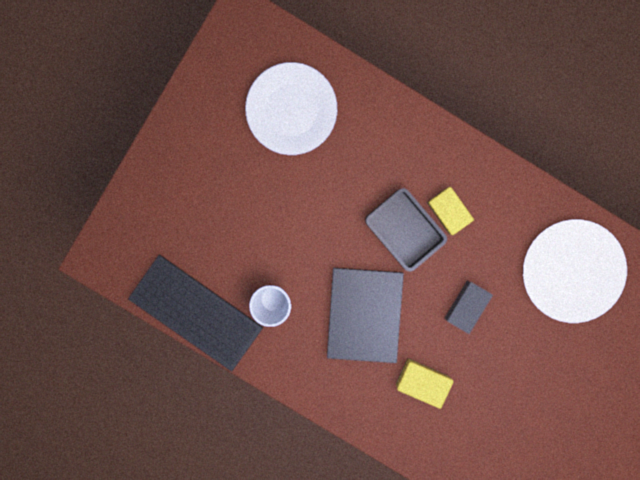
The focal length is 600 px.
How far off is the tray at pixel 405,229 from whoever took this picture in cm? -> 142 cm
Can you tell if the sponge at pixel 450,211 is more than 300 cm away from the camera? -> no
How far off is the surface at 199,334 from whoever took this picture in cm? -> 142 cm
